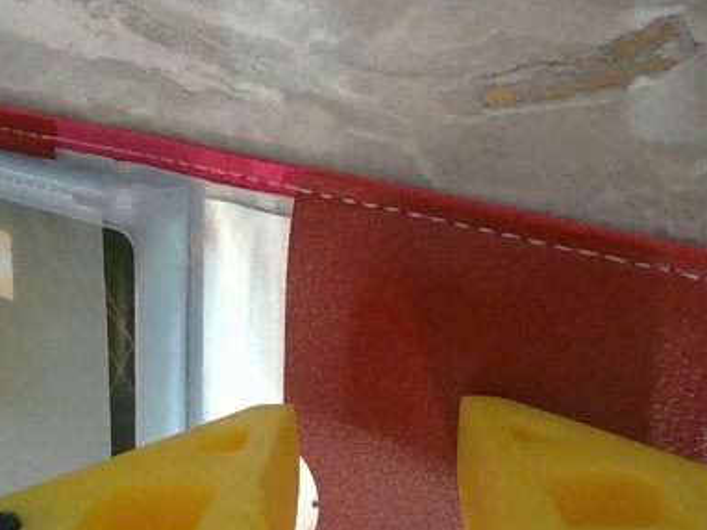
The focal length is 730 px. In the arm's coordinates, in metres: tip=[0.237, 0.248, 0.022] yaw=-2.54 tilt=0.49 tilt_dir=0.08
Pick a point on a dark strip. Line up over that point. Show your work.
Dark strip: at (117, 336)
Where the gripper would land: (397, 410)
Error right in the image ≈ -0.042 m
Error up in the image ≈ 0.007 m
Image right, in the arm's axes = (cos(yaw), sin(yaw)) = (cos(-2.54), sin(-2.54)) = (-0.824, -0.566)
Image up, in the arm's axes = (-sin(yaw), cos(yaw)) = (0.566, -0.824)
Move = error right × image right + error up × image up = -0.042 × (-0.824, -0.566) + 0.007 × (0.566, -0.824) = (0.039, 0.018) m
Goal = tip + move = (0.237, 0.248) + (0.039, 0.018) = (0.276, 0.266) m
Distance to move = √(0.039² + 0.018²) = 0.043 m
Lined up to begin with (within 0.02 m)? 0.043 ≥ 0.02, so no
